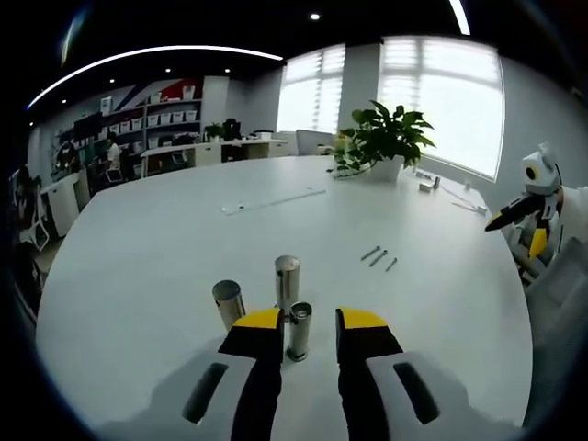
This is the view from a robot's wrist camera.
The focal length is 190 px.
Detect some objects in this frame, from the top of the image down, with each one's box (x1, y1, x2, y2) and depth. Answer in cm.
1. white storage bin: [183, 85, 195, 100], 337.2 cm
2. green potted plant: [334, 100, 435, 182], 72.1 cm
3. white storage bin: [186, 110, 198, 122], 372.9 cm
4. white storage bin: [172, 111, 184, 123], 349.2 cm
5. white storage bin: [160, 113, 171, 125], 328.8 cm
6. green potted plant: [204, 123, 223, 142], 271.7 cm
7. white desk: [141, 139, 288, 178], 317.1 cm
8. silver metal cylinder: [275, 255, 300, 321], 14.4 cm
9. silver metal cylinder: [212, 280, 245, 331], 11.2 cm
10. silver metal cylinder: [286, 301, 312, 361], 10.6 cm

